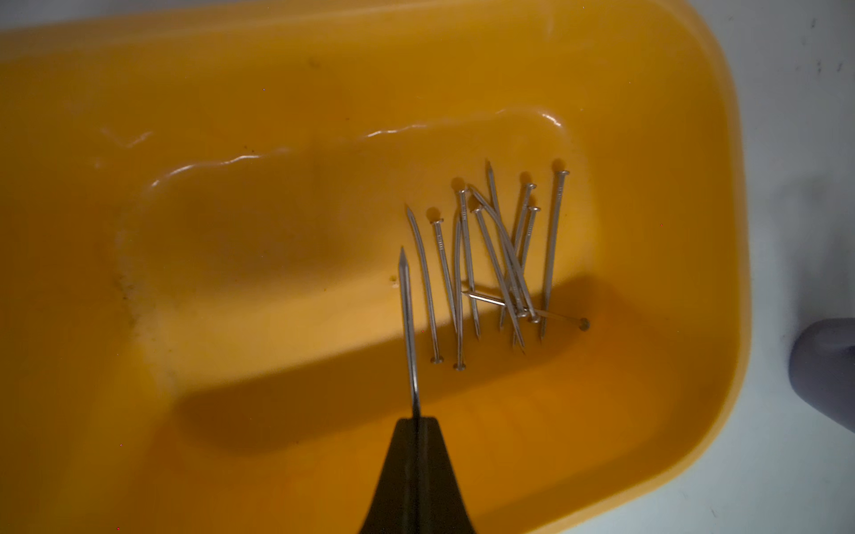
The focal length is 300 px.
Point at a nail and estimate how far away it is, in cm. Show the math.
Location: (420, 245)
Endpoints: (413, 214), (437, 363)
Size in the image = sqrt((437 - 413)^2 + (363 - 214)^2) = 151 px
Actual size ≈ 7.1 cm
Depth = focal length * actual size / size in the image = 300 * 7.1 / 151 = 14.1 cm
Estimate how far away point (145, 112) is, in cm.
9.4
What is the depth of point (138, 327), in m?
0.127
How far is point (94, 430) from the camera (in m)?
0.107
